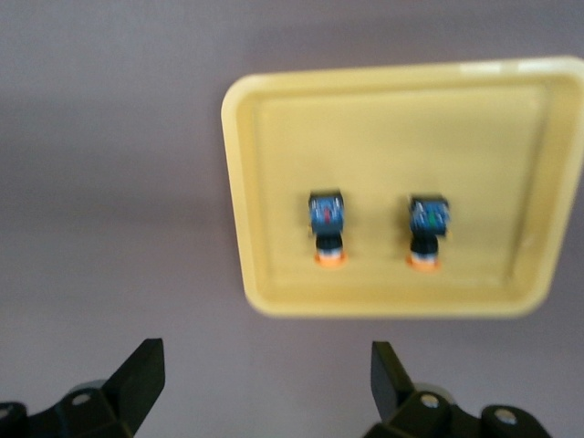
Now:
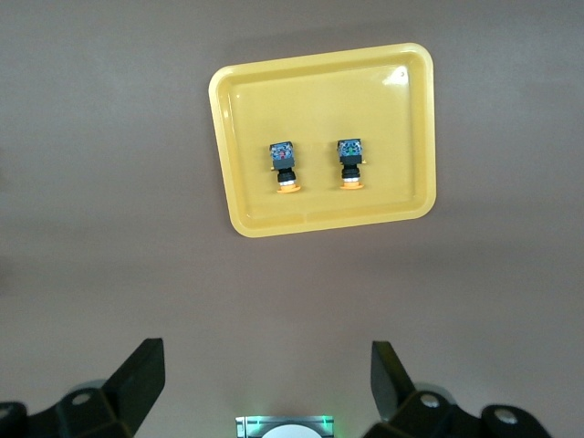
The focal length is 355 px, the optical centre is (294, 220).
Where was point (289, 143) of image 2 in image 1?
[339, 197]
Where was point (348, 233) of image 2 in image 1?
[405, 316]
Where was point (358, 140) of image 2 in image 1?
[444, 203]
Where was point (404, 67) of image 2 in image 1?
[543, 93]
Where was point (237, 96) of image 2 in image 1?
[266, 116]
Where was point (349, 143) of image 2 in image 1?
[431, 207]
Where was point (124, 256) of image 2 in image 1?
[105, 311]
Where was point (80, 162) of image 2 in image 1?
[41, 191]
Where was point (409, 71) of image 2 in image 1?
[549, 100]
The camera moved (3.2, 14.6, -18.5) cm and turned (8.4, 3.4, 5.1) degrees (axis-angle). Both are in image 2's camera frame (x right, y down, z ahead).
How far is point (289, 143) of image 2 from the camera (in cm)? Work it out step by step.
In image 1: (339, 197)
Lens distortion: small
Corrected for the turn = (339, 197) rotated by (-8.4, -3.4, -5.1) degrees = (318, 246)
Parallax in y = 246 − 143 = 103 px
Pixels from centre = 246 − 220 = 26 px
Depth = (focal length × move down − pixels from centre × move ahead) / parallax = (355 × 14.6 − 26 × (-18.5)) / 103 = (5183 − (-481)) / 103 = 5664 / 103 = 55.0 cm
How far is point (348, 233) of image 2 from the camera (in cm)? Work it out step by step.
In image 1: (405, 316)
Lens distortion: small
Corrected for the turn = (405, 316) rotated by (-8.4, -3.4, -5.1) degrees = (398, 362)
Parallax in y = 362 − 233 = 129 px
Pixels from centre = 362 − 220 = 142 px
Depth = (focal length × move down − pixels from centre × move ahead) / parallax = (355 × 14.6 − 142 × (-18.5)) / 129 = (5183 − (-2627)) / 129 = 7810 / 129 = 60.5 cm
